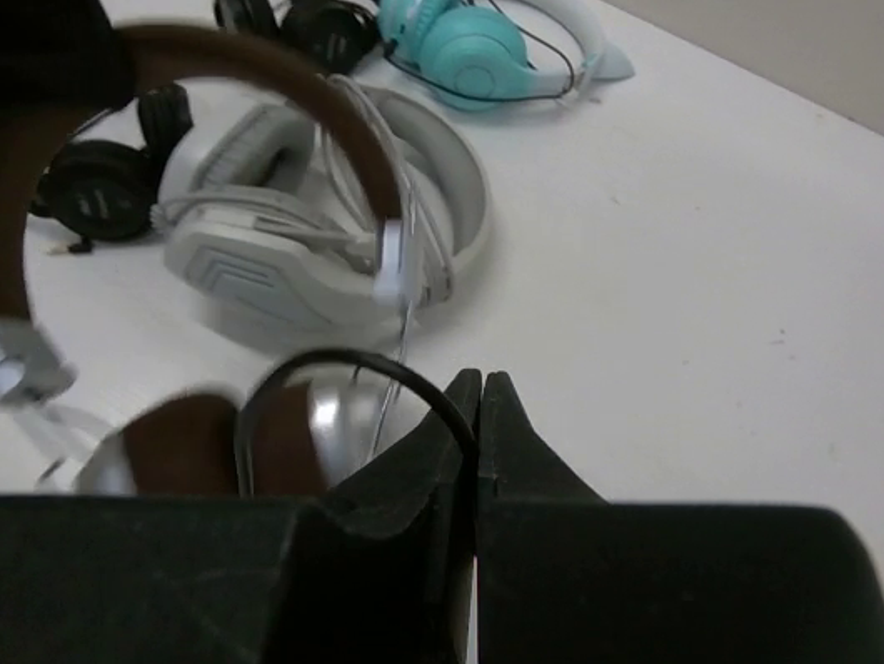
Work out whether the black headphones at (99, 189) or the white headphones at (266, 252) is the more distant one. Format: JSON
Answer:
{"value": "black headphones"}
